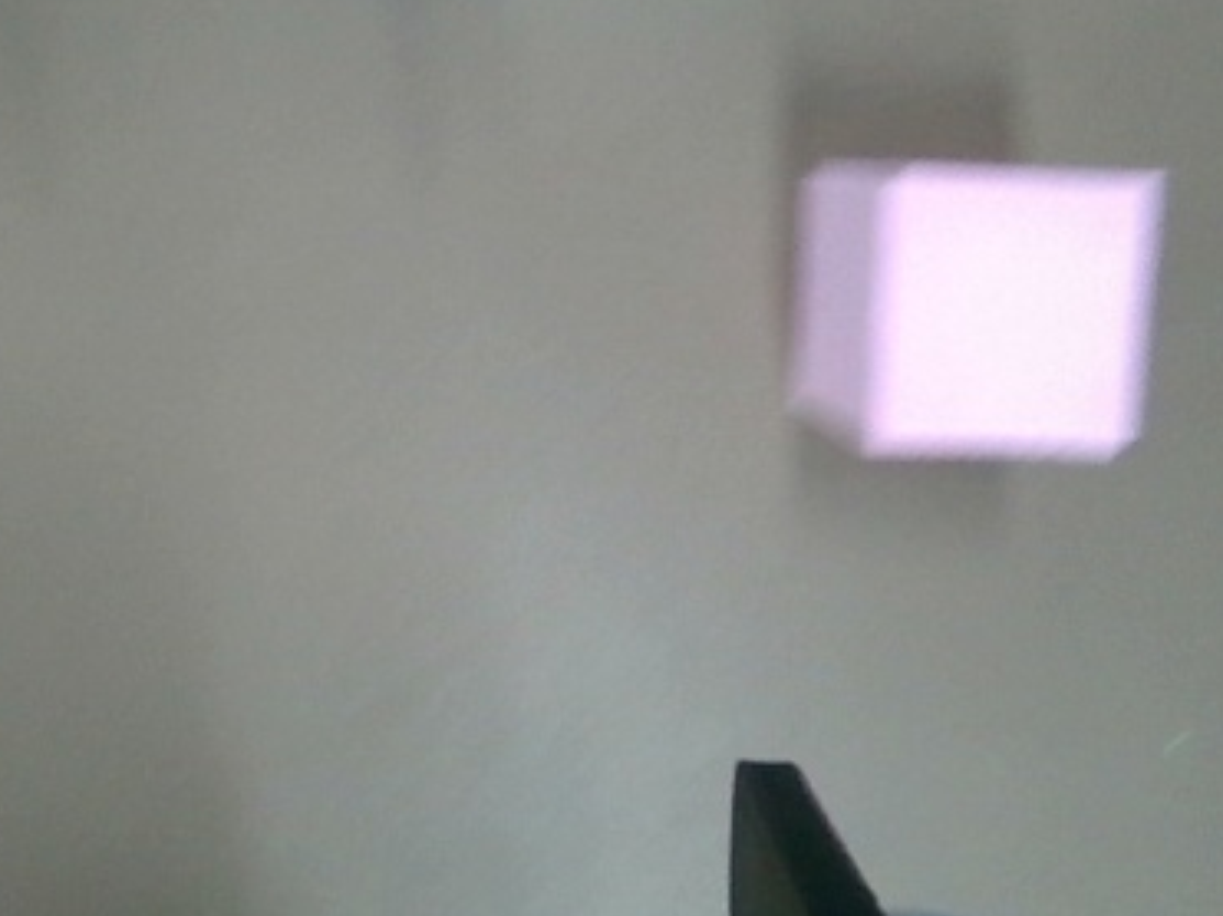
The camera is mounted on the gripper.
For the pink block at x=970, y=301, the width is three inches.
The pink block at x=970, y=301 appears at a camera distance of eleven inches.
